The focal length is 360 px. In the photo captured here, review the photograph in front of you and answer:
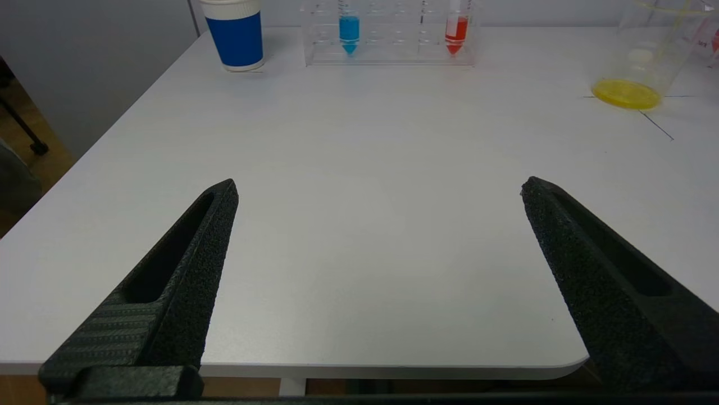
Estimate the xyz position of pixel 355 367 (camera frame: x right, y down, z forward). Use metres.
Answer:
(0.000, 0.096, 0.208)

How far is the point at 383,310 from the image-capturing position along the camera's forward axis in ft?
0.771

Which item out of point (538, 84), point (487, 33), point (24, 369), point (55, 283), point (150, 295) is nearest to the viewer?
point (150, 295)

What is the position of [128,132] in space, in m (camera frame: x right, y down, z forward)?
(-0.250, -0.074, 0.395)

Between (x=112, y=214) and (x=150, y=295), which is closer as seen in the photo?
(x=150, y=295)

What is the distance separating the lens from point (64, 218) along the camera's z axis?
0.300 metres

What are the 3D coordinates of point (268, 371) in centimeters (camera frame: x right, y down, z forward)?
(-5.1, 10.1, 21.2)

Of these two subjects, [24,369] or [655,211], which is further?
[655,211]

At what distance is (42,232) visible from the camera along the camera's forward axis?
288 millimetres

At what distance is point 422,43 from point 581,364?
0.446m

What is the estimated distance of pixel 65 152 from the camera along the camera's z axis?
5.329 ft

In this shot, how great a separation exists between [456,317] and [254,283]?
0.137 metres

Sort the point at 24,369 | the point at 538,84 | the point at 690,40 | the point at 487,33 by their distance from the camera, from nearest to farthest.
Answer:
the point at 24,369 < the point at 690,40 < the point at 538,84 < the point at 487,33

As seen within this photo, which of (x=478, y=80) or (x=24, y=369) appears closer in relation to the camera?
(x=24, y=369)

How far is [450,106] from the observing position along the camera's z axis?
0.431 meters

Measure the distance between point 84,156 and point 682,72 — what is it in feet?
2.470

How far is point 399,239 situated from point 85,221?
258 millimetres

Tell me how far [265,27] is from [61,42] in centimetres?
43.1

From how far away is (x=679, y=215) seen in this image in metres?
0.294

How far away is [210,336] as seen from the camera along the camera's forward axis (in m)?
0.223

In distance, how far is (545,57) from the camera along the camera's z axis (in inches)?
21.30

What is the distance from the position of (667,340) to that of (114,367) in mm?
96

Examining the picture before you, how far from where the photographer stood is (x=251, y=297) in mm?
243
